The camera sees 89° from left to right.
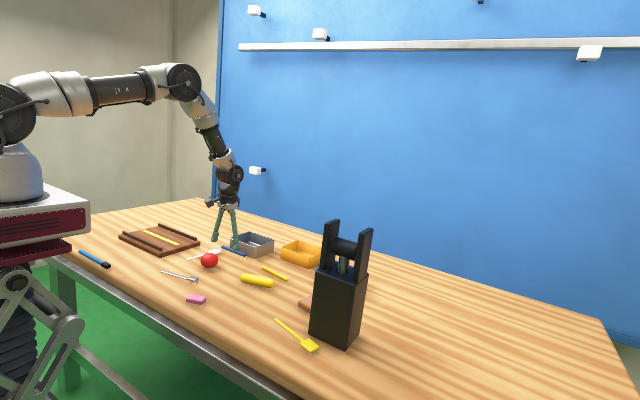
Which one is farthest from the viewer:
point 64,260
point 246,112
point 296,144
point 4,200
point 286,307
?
point 246,112

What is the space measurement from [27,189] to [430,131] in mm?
1633

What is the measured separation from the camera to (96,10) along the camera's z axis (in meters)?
2.47

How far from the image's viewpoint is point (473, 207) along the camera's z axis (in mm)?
1681

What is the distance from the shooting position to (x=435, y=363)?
78.5 cm

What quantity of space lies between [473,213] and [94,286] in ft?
5.45

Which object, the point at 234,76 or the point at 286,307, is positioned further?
the point at 234,76

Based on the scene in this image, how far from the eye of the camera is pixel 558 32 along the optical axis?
55.72 inches

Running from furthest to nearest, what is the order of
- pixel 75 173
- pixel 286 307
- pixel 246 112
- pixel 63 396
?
pixel 75 173 > pixel 246 112 > pixel 63 396 > pixel 286 307

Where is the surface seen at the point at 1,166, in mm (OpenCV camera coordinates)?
(-618, -65, 632)

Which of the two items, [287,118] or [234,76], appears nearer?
[287,118]

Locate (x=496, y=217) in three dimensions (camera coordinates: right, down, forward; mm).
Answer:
(885, 88, 1635)

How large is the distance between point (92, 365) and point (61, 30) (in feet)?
7.56

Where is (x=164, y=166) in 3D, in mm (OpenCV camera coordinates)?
(-1545, -333, 3239)

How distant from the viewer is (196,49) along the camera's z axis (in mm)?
2896

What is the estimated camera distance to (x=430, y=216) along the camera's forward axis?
1.80 metres

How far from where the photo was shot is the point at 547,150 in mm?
1493

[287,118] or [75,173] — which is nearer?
[287,118]

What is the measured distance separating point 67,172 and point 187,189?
37.58 inches

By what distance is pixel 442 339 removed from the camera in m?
0.88

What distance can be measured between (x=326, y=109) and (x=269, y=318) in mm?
1452

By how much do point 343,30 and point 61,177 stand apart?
2352 mm

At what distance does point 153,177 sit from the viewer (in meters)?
3.16
